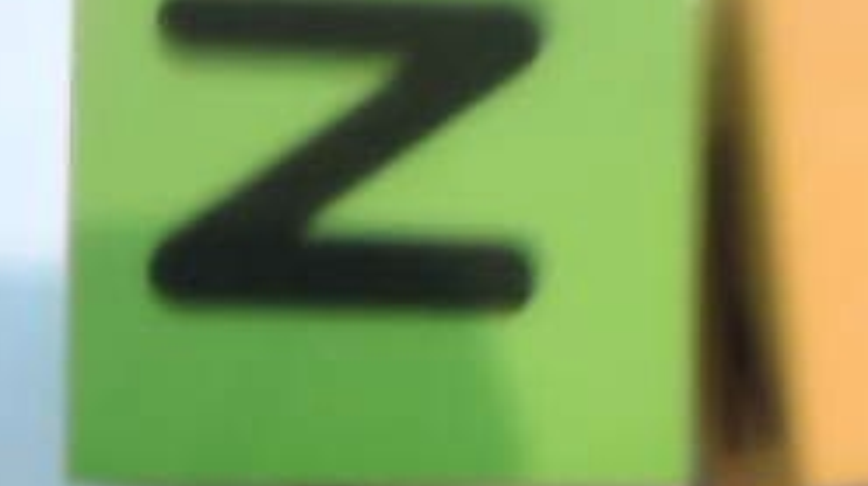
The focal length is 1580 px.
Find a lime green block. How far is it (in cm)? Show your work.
Location: (505, 347)
Edges: (76, 183), (699, 196)
Size in pixels = √((699 - 76)² + (196 - 183)²) = 623 px
Real size ≈ 5.0 cm
Depth = focal length · real size / size in pixels = 1580 · 5.0 / 623 = 12.7 cm
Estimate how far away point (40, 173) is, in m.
0.18
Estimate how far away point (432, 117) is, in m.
0.13
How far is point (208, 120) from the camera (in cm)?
12.7
